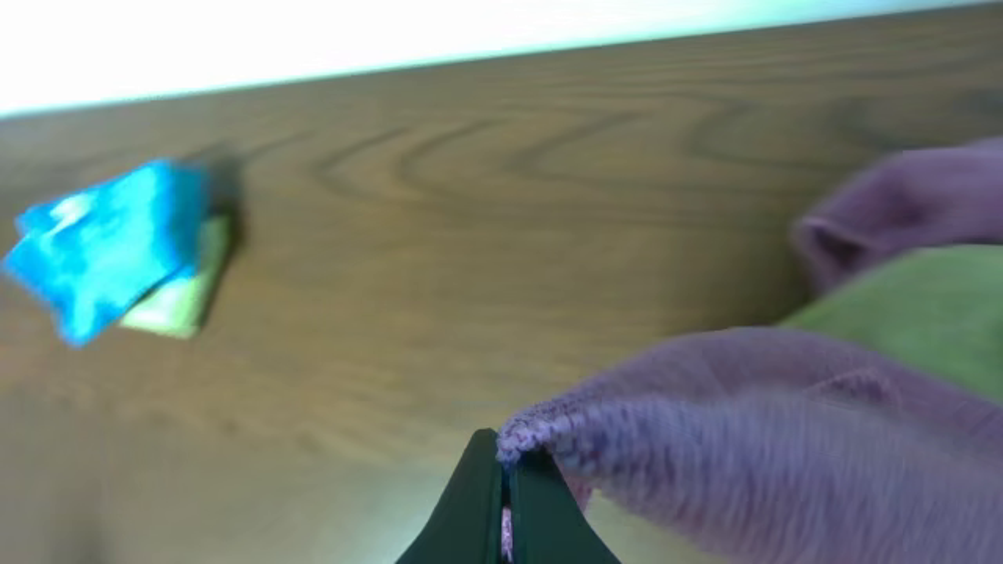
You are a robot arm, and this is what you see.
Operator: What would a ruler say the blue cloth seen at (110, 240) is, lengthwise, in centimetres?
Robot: About 18.0 centimetres
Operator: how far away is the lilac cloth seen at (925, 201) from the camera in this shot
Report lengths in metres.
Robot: About 0.273 metres
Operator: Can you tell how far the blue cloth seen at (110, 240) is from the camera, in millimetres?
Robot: About 453 millimetres
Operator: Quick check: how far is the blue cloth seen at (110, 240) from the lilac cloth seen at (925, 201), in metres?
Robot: About 0.607 metres
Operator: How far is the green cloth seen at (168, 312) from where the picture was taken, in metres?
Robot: About 0.465 metres
